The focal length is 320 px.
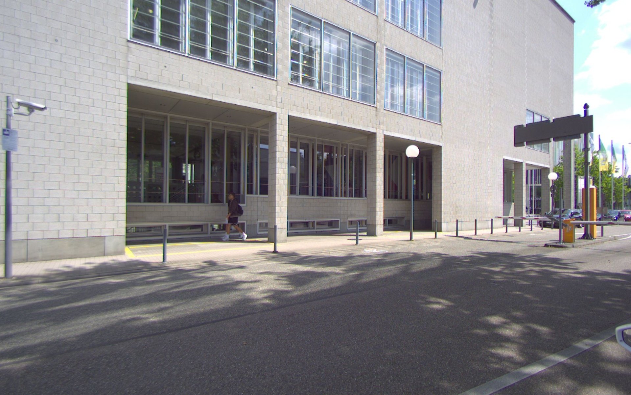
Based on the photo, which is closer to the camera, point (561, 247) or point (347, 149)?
point (561, 247)

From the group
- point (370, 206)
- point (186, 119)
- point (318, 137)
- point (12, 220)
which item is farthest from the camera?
point (318, 137)

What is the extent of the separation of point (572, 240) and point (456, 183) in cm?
765

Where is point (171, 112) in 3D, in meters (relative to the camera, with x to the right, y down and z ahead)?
(-5.80, -3.33, 12.83)

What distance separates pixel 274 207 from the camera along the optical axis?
1221cm

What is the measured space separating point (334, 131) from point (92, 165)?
10.6 meters

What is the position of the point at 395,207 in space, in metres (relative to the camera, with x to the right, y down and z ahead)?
(4.84, 0.47, 20.21)

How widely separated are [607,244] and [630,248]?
950mm

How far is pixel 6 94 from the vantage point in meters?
6.46

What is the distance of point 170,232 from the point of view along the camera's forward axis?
40.7ft

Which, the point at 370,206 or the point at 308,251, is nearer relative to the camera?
the point at 308,251

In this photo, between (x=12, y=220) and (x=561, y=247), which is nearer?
(x=12, y=220)

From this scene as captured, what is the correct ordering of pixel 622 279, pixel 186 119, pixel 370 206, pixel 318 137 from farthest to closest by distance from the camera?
pixel 318 137 → pixel 370 206 → pixel 186 119 → pixel 622 279

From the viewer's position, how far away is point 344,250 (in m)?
9.95

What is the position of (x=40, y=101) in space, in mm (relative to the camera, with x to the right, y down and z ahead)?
(-5866, -1988, 6844)

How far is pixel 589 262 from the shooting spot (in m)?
8.07

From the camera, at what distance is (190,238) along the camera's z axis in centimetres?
1146

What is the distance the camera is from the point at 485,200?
2172 centimetres

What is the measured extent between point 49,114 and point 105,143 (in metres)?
1.33

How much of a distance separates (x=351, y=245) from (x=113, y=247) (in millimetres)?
7215

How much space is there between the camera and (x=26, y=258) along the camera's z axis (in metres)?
7.49

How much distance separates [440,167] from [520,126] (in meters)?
4.29

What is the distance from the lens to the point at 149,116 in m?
14.5
